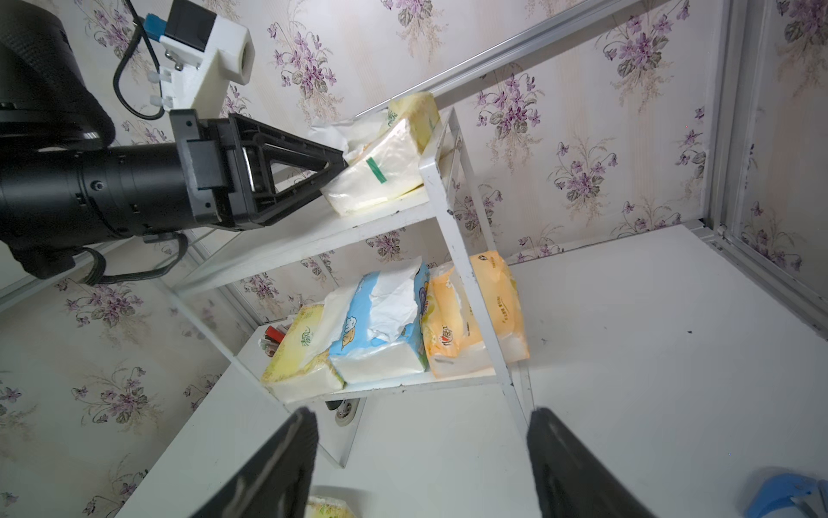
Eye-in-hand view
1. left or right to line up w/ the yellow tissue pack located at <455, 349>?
right
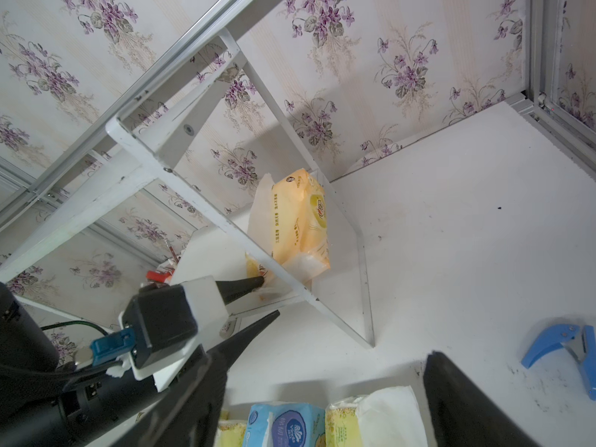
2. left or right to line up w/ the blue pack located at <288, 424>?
left
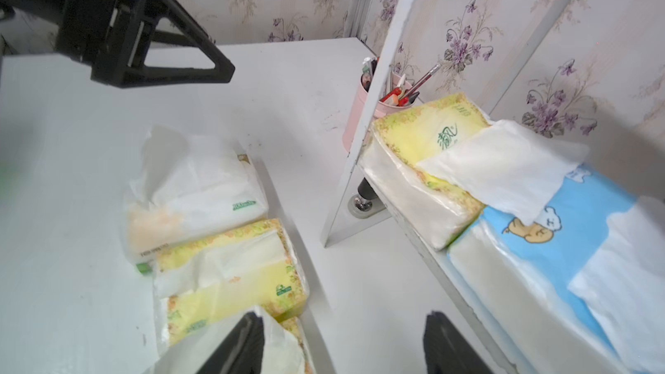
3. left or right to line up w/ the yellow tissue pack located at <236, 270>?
left
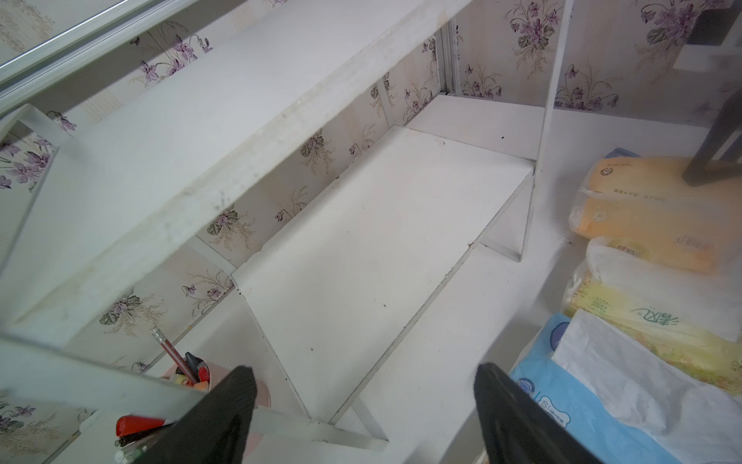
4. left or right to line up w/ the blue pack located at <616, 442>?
right
